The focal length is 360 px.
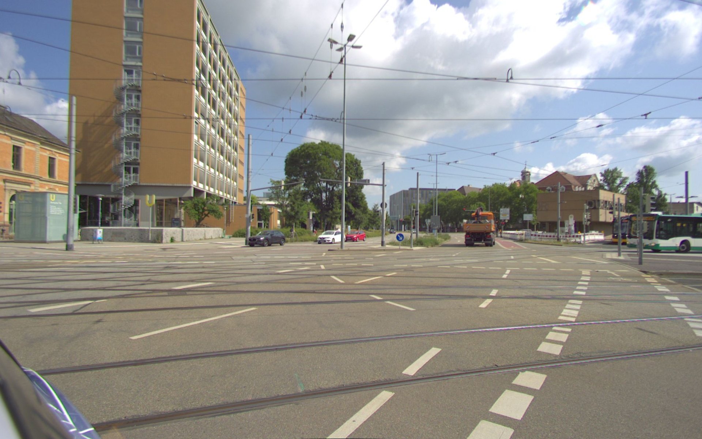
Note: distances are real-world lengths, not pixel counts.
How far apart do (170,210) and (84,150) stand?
14.4 metres

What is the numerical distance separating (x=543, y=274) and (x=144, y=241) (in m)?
33.3

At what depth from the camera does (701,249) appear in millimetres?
27598

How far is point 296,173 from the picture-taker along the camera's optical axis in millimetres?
79181

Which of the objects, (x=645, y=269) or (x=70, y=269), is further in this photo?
(x=645, y=269)

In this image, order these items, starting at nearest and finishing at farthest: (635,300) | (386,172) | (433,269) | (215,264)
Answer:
1. (635,300)
2. (433,269)
3. (215,264)
4. (386,172)

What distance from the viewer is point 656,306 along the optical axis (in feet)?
26.5

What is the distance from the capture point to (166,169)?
55809 mm

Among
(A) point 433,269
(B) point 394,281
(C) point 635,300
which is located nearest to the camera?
(C) point 635,300

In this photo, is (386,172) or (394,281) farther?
(386,172)

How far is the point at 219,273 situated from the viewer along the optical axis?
13210mm

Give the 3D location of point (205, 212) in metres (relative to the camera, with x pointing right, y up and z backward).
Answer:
(-21.51, 0.85, -56.09)

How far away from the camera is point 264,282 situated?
11.2 metres

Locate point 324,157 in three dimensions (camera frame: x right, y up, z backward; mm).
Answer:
(-4332, 12430, -76125)

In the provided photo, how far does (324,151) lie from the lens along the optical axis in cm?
7777

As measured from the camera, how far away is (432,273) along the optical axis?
1406 cm

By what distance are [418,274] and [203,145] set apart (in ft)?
192

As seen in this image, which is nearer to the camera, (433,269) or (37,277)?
(37,277)

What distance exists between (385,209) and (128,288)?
79.9ft

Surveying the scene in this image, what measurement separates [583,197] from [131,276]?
62303 millimetres

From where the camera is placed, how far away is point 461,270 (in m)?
15.1

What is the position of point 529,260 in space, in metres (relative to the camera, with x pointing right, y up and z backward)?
(10.43, -2.32, -20.61)

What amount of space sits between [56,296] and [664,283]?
17521 mm
